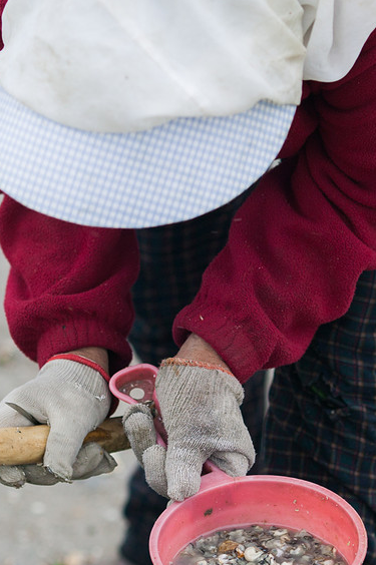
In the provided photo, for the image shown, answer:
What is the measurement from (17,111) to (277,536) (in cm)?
89

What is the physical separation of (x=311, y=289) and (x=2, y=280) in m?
2.38

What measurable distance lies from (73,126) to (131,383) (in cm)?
69

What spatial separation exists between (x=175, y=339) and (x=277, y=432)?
1.47ft

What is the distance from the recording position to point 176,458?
1766 mm

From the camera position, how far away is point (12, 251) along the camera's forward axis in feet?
6.86

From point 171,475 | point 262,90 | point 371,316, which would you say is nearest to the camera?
point 262,90

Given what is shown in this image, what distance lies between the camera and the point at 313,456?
2.17 meters

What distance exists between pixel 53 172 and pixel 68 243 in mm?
598

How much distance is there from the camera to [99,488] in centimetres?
329

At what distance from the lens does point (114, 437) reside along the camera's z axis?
75.0 inches

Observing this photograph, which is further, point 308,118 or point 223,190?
point 308,118

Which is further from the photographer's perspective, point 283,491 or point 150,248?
point 150,248

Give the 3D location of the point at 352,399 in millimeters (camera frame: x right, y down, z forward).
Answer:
(319, 226, 2123)

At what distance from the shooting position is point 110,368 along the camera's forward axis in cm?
207

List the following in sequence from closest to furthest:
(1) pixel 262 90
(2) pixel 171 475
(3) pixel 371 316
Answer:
(1) pixel 262 90 < (2) pixel 171 475 < (3) pixel 371 316

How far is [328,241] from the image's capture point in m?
1.81

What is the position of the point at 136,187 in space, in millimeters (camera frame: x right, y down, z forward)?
(-68, -126, 1418)

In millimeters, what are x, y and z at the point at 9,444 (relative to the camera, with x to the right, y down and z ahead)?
(-295, 266, 1779)

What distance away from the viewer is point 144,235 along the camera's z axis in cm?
231

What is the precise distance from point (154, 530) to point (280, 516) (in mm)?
266

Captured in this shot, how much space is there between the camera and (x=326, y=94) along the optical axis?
66.2 inches

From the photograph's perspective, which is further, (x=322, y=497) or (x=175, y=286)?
(x=175, y=286)
